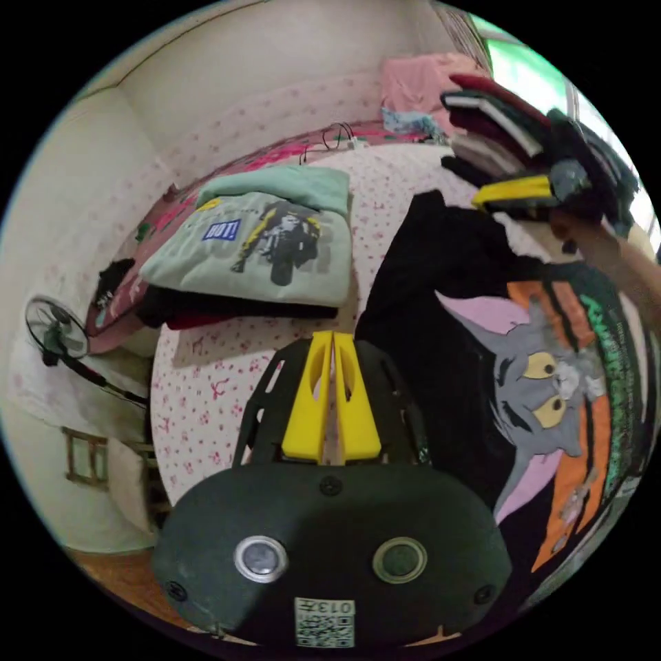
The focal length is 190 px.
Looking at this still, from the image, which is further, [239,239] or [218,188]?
[218,188]

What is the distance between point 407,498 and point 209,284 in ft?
0.759

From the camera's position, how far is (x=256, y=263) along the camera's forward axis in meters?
0.185

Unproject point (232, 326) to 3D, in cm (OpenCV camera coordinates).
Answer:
(-15.4, -1.3, 27.1)

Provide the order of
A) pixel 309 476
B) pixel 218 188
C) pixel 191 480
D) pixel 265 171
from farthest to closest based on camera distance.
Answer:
1. pixel 265 171
2. pixel 218 188
3. pixel 191 480
4. pixel 309 476

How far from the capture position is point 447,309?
8.34 inches

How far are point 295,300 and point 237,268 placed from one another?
0.070 m

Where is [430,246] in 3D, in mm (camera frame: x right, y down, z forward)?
(143, -131, 249)

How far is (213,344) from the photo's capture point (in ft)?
0.870

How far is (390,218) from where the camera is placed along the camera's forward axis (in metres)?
0.308

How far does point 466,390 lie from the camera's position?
16.8 cm

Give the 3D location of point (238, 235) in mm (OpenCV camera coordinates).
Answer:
(-104, -109, 182)

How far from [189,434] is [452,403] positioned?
33.7 cm

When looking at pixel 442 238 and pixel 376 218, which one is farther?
pixel 376 218

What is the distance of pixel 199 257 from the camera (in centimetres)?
17.1

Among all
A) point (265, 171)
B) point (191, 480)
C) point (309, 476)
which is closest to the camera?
point (309, 476)

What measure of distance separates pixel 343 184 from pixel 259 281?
0.963 feet

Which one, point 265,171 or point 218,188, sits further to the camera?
point 265,171

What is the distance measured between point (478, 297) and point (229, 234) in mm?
313

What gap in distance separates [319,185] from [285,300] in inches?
9.59

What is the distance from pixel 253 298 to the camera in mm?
193

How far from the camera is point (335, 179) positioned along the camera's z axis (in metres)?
0.314

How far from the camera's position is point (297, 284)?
7.66 inches
